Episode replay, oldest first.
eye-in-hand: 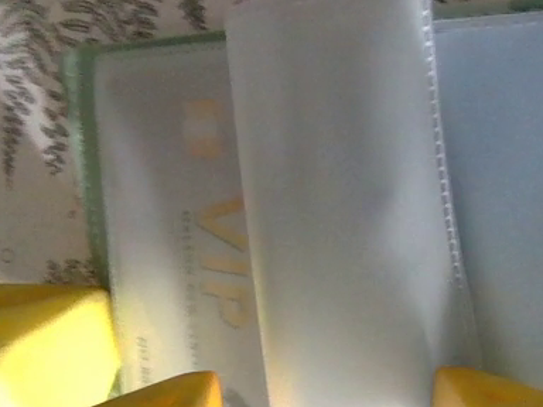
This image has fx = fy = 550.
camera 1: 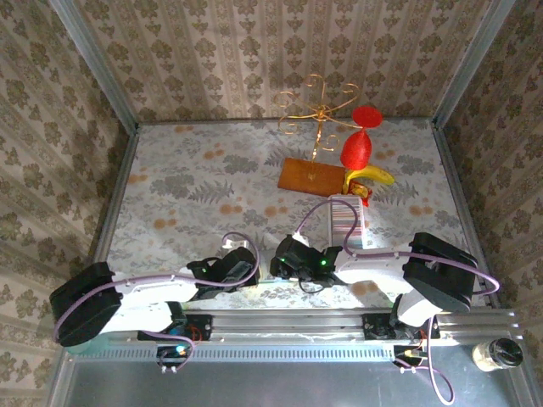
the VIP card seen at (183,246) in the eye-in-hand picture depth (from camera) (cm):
12.0
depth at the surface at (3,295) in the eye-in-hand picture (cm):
14.0
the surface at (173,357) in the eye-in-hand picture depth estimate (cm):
12.6
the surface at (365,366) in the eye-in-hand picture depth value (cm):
9.3
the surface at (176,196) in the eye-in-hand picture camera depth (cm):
11.9
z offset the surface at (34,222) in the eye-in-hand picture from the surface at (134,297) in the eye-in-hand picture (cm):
3.4
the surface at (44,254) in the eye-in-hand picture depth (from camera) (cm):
16.4
